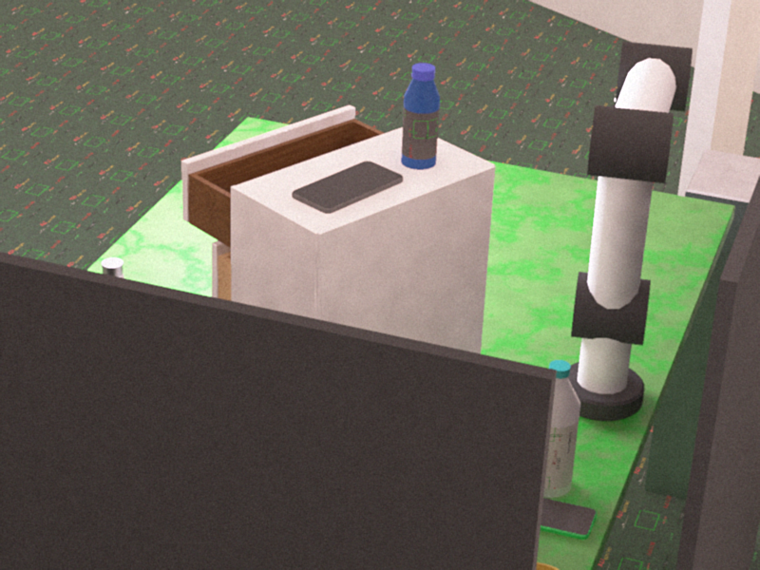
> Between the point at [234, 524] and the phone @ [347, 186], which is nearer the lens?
the point at [234, 524]
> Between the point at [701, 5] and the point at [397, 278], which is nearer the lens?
the point at [397, 278]
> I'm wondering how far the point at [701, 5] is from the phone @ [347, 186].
4.03 m
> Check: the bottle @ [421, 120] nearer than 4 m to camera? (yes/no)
yes
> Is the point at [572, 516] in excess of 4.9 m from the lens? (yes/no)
no
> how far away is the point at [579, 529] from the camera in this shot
2.51 m
